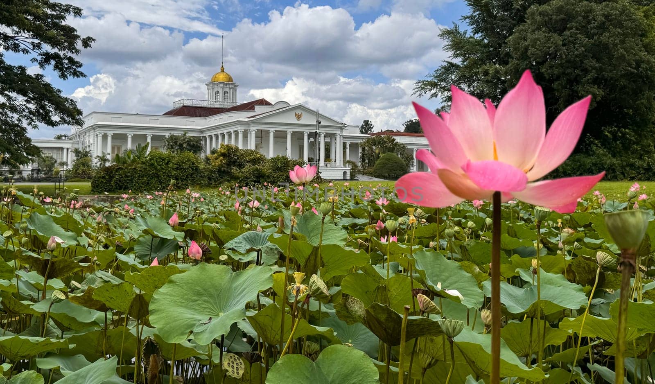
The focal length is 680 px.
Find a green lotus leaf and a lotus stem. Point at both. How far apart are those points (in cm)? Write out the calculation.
Green lotus leaf: pixel (205, 301), depth ~ 212.6 cm
Lotus stem: pixel (286, 282), depth ~ 200.0 cm
Difference across the image ~ 27.2 cm
Depth difference = 212.6 - 200.0 = 12.6 cm
Total distance = sqrt(difference across the image**2 + depth difference**2) = sqrt(27.2**2 + 12.6**2) = 30.0 cm
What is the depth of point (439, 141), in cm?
131.3
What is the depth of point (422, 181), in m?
1.349
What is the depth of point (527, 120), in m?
1.348
